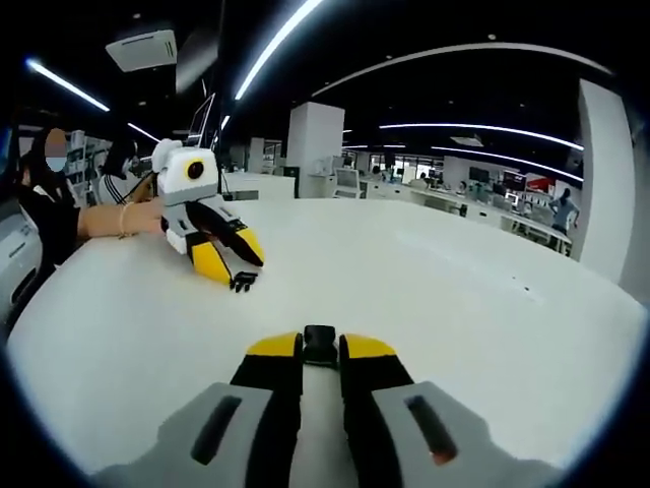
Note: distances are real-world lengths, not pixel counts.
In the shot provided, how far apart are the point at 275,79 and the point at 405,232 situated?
474.8cm

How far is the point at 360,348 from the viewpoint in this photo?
0.298 feet

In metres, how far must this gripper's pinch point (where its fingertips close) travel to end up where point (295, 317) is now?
0.04

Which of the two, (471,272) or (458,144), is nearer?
(471,272)

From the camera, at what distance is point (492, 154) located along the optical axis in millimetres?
3740

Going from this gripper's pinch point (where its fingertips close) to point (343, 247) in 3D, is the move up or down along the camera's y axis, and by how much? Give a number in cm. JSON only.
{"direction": "up", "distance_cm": 4.9}

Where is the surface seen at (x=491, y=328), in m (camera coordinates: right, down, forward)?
(0.140, 0.072, 0.128)

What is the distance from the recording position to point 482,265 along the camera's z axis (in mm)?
263

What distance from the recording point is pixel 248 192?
2020 millimetres

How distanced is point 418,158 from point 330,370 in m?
5.95

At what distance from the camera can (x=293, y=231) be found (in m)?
0.35

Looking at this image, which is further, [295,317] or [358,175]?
[358,175]

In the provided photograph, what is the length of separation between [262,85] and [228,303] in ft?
17.11

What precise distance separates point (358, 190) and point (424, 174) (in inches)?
114.01

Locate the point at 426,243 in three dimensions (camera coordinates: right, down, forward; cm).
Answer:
(18.0, 0.1, 35.0)

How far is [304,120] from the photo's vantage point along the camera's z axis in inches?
176.74

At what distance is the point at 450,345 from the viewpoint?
11.8 cm

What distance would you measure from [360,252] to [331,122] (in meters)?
5.28

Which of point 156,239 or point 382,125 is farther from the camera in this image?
point 382,125

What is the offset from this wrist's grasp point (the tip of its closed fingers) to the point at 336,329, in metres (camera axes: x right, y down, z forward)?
(-0.003, 0.003, 0.008)

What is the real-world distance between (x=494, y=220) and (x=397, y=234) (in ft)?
6.76

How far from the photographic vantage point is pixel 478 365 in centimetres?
9.5

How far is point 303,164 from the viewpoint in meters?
4.67

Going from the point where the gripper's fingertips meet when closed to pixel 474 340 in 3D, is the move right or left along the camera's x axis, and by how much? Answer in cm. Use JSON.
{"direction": "right", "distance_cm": 10.2}

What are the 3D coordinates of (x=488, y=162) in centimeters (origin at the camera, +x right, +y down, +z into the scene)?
(405.7, -199.9, 388.0)

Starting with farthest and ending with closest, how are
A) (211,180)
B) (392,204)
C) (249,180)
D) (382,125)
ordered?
(382,125), (249,180), (392,204), (211,180)

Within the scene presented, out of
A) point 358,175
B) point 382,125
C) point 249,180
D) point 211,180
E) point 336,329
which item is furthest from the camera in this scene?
point 382,125
